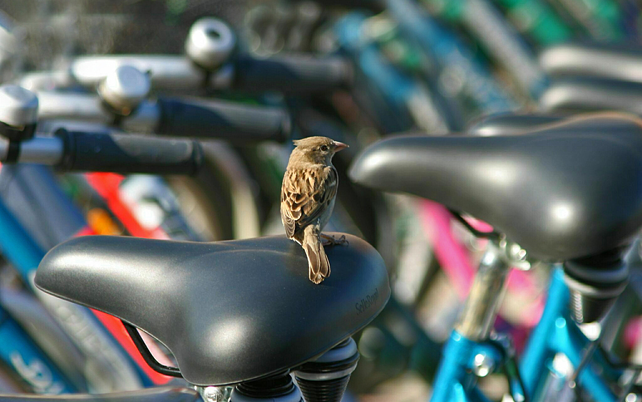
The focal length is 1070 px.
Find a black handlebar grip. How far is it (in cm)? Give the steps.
Location: (129, 154)
Opposite edges: (64, 148), (201, 158)
Apparent size = √((201 − 64)² + (158 − 148)²) = 137 px
Real size ≈ 12.1 cm
Distance = focal length × real size / apparent size = 1070 × 12.1 / 137 = 94.5 cm
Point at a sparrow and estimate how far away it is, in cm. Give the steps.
Location: (310, 199)
Opposite edges: (310, 280), (311, 137)
Apparent size = √((311 − 310)² + (280 − 137)²) = 143 px
Real size ≈ 10.5 cm
Distance = focal length × real size / apparent size = 1070 × 10.5 / 143 = 78.6 cm
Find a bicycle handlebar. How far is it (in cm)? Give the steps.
Location: (227, 73)
Opposite edges: (27, 76), (349, 73)
Apparent size = √((349 − 27)² + (76 − 73)²) = 322 px
Real size ≈ 33.4 cm
Distance = focal length × real size / apparent size = 1070 × 33.4 / 322 = 111.0 cm
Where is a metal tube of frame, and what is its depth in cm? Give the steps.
Location: (484, 296)
Opposite edges: (470, 339), (499, 248)
Apparent size = √((499 − 470)² + (339 − 248)²) = 96 px
Real size ≈ 8.9 cm
Distance = focal length × real size / apparent size = 1070 × 8.9 / 96 = 99.2 cm
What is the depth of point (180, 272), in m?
0.717
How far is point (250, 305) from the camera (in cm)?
68.7
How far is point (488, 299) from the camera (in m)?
0.989
